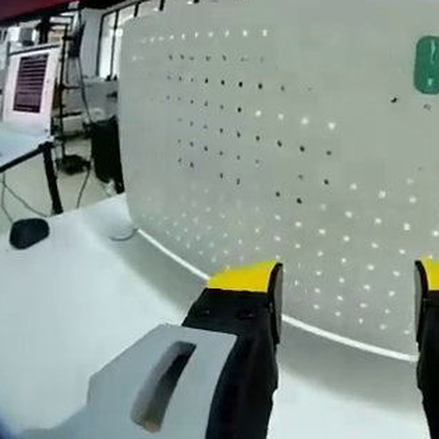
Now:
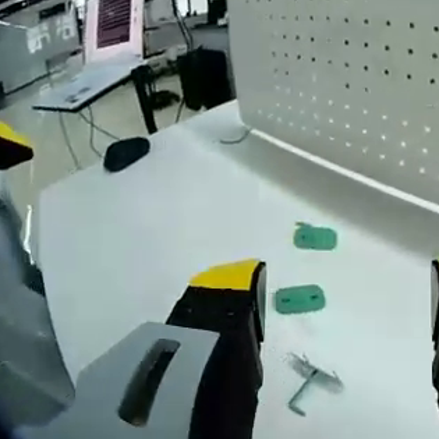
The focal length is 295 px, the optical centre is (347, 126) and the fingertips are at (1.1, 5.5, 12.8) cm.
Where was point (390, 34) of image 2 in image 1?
[267, 150]
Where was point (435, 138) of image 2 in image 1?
[307, 254]
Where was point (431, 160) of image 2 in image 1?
[305, 275]
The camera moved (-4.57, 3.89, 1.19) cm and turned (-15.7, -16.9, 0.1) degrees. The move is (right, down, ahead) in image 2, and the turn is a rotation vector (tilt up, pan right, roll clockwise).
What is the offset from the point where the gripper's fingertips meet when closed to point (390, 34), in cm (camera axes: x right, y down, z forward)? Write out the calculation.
Match in image 1: (267, 150)
Lens distortion: too large to triangulate
Depth ≈ 28.2 cm
Right of the camera ≈ 4.3 cm
Down from the camera ≈ -9.2 cm
From the fingertips = (right, down, depth) - fingertips = (4.3, -9.2, 28.2) - (1.1, 5.5, 12.8) = (3.2, -14.7, 15.4) cm
Would the fingertips close on that exact spot? no
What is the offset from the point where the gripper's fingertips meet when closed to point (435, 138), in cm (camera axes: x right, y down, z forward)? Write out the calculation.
Match in image 1: (307, 254)
Lens distortion: too large to triangulate
Depth ≈ 29.6 cm
Right of the camera ≈ 9.1 cm
Down from the camera ≈ 1.3 cm
From the fingertips = (right, down, depth) - fingertips = (9.1, 1.3, 29.6) - (1.1, 5.5, 12.8) = (8.0, -4.2, 16.8) cm
Would the fingertips close on that exact spot? no
